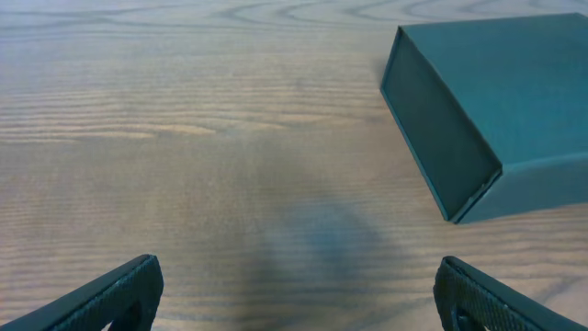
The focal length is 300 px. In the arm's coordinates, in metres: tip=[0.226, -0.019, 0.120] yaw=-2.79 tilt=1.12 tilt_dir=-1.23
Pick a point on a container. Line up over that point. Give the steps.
Container: at (496, 101)
Spot straight below the gripper: below the picture
Offset right in the picture ≈ 0.152 m
Offset up in the picture ≈ 0.144 m
Picture right, in the arm's axes = (cos(yaw), sin(yaw)) = (cos(-2.79), sin(-2.79)) = (-0.939, -0.344)
Picture up, in the arm's axes = (-sin(yaw), cos(yaw)) = (0.344, -0.939)
Move = offset right · picture right + offset up · picture up = 0.152 · (-0.939, -0.344) + 0.144 · (0.344, -0.939) = (-0.093, -0.188) m
Target = tip + move = (0.226, -0.019) + (-0.093, -0.188) = (0.133, -0.207) m
Length of the move = √((-0.093)² + (-0.188)²) = 0.210 m
Already lined up (within 0.02 m)? 0.210 ≥ 0.02, so no
